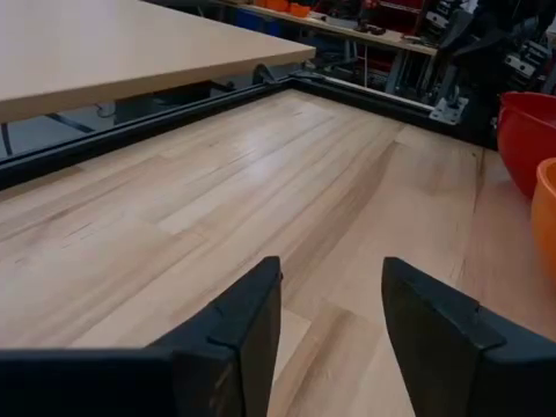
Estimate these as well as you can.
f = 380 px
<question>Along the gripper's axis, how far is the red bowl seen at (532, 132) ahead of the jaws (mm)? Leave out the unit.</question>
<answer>362</answer>
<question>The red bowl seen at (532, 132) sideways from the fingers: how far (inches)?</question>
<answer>right by 10.4</answer>
